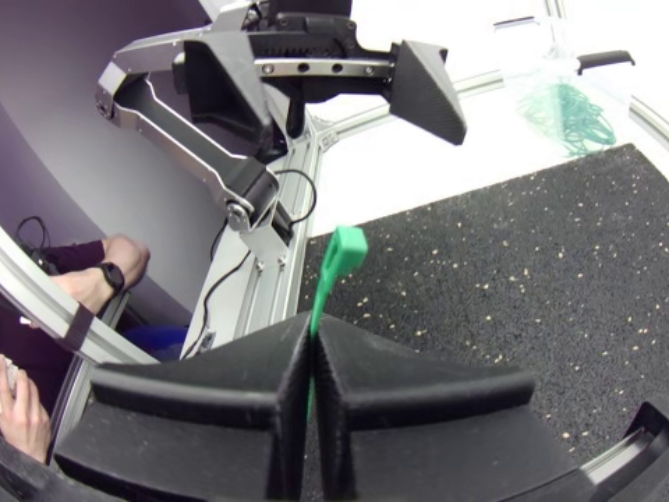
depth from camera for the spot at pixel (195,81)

roughly 12.9 cm

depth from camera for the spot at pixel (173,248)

roughly 152.8 cm

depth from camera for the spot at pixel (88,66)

roughly 107.3 cm

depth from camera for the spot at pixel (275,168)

roughly 74.8 cm

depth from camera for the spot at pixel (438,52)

roughly 14.2 cm

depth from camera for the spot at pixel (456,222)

roughly 40.2 cm

